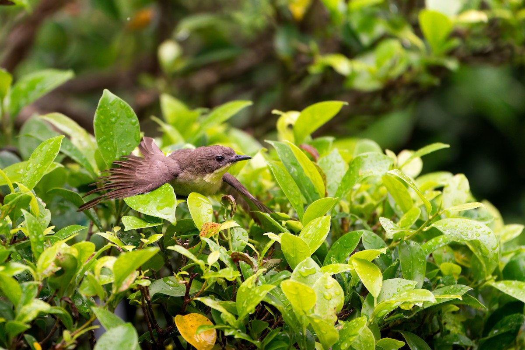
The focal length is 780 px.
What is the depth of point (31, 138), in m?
0.392
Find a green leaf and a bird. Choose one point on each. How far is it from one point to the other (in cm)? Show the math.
Green leaf: at (115, 128), depth ≈ 34.8 cm
Bird: at (172, 173), depth ≈ 38.0 cm
Offset across the image ≈ 3.0 cm
Depth offset = 38.0 − 34.8 = 3.2 cm
Straight-line distance = √(offset across the image² + depth offset²) = √(3.0² + 3.2²) = 4.4 cm
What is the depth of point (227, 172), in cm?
39.4
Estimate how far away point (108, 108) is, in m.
0.344
